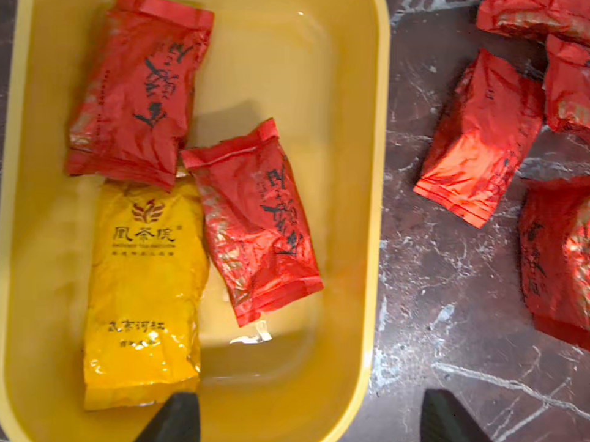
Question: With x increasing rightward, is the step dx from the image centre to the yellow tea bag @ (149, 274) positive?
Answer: no

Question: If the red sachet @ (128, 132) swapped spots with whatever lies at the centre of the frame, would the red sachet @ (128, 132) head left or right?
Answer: right

